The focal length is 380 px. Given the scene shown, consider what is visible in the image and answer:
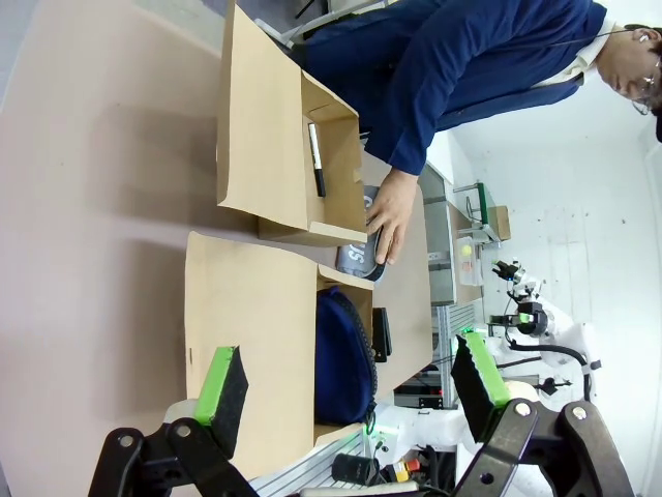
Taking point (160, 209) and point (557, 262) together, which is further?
point (557, 262)

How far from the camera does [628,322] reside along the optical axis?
2489mm

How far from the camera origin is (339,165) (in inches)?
26.42

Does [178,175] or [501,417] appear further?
[178,175]

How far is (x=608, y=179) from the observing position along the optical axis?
2.721 m

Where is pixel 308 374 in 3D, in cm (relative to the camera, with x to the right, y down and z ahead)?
(-2.7, 14.8, 44.6)

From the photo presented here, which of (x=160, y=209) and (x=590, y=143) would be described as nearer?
(x=160, y=209)

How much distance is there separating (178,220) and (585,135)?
358.7cm

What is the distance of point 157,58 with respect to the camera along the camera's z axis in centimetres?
37.9

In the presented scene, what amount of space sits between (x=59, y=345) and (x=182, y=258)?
17.4cm

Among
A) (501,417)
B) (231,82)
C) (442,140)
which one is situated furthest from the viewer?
(442,140)

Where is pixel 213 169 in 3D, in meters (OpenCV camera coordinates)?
(-0.150, -0.108, 0.456)

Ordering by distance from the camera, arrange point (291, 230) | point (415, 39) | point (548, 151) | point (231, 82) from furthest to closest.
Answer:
point (548, 151)
point (415, 39)
point (291, 230)
point (231, 82)

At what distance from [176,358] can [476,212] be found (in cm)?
217.5

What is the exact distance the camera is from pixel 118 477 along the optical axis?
0.070m

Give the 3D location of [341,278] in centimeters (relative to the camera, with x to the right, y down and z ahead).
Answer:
(1.7, 3.7, 57.5)

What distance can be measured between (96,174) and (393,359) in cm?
77.1

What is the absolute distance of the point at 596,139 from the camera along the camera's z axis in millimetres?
2784

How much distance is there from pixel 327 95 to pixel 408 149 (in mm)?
177

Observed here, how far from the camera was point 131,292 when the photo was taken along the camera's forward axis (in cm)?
34.4

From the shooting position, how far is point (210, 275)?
0.338 metres

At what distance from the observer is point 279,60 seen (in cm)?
44.2

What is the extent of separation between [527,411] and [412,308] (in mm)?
977
